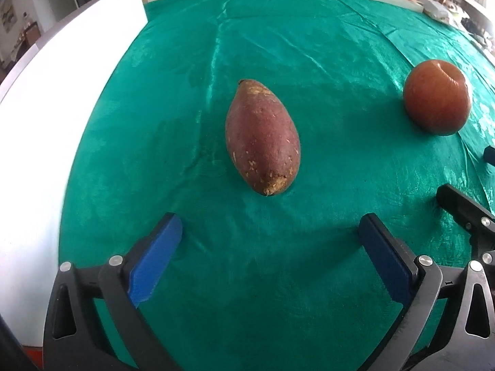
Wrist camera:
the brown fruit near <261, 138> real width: 1.4 inches
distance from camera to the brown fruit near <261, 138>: 3.8 inches
